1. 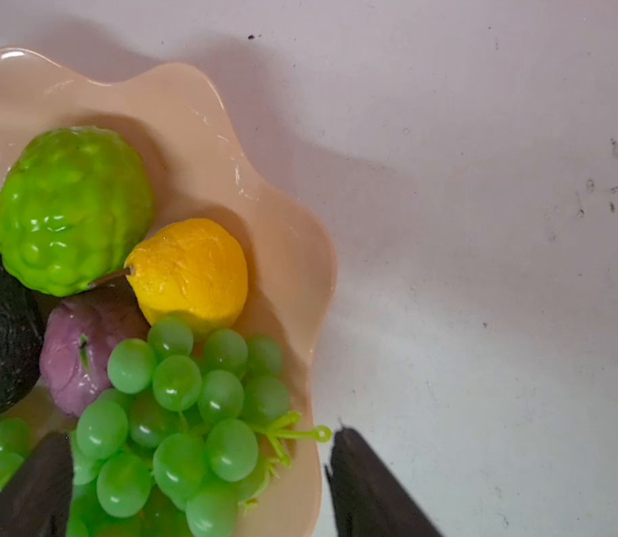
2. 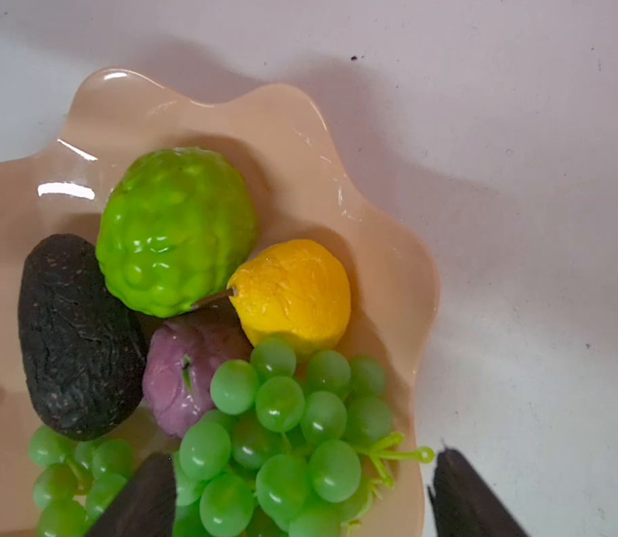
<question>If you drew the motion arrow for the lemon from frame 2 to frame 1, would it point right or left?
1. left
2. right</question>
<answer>1.</answer>
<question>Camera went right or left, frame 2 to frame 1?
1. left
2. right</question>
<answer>2.</answer>
